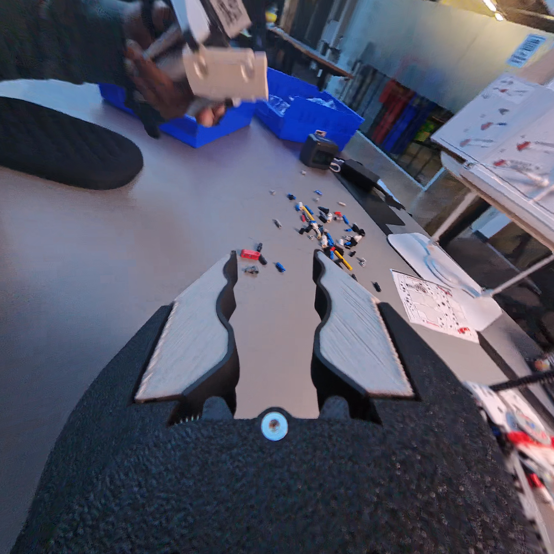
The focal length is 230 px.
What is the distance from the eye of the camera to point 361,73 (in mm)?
4562

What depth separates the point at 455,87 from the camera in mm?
3298

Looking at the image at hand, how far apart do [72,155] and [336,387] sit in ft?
1.18

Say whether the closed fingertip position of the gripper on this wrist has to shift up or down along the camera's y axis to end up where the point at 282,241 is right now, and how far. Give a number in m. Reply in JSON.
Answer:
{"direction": "up", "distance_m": 0.038}

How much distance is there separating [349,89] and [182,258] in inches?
244.29

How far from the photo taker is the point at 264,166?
48.3cm

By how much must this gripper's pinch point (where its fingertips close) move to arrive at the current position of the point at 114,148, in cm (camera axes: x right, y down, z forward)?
(-21.2, -15.3, 15.1)

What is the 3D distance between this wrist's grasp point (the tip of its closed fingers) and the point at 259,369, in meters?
0.11

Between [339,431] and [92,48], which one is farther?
[92,48]

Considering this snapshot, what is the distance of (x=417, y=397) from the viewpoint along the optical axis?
0.202ft

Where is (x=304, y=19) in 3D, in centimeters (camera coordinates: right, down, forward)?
(55.2, -511.3, 460.9)

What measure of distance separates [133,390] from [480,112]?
1.886ft

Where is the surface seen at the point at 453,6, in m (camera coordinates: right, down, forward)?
(2.460, -3.776, 3.241)

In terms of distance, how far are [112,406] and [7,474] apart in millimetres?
141

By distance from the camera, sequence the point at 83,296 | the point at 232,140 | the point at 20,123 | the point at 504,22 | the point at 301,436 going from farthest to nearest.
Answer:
the point at 504,22 > the point at 232,140 > the point at 20,123 > the point at 83,296 > the point at 301,436

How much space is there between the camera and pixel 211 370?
2.66 inches

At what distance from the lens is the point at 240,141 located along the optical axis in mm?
518

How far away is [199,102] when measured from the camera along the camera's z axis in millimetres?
217

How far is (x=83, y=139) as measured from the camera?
0.29m

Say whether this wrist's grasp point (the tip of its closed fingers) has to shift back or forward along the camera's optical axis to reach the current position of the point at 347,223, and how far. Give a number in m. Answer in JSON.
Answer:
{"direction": "forward", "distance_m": 0.298}

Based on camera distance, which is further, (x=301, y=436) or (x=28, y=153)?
(x=28, y=153)

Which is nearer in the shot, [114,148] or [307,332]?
[307,332]

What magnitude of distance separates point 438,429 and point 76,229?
306mm

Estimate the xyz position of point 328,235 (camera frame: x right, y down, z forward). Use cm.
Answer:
(8.7, -7.1, 39.4)

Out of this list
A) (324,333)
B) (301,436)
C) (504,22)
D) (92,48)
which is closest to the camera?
(301,436)

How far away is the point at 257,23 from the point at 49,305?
0.34 meters

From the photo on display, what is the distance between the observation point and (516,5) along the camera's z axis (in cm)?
284.1
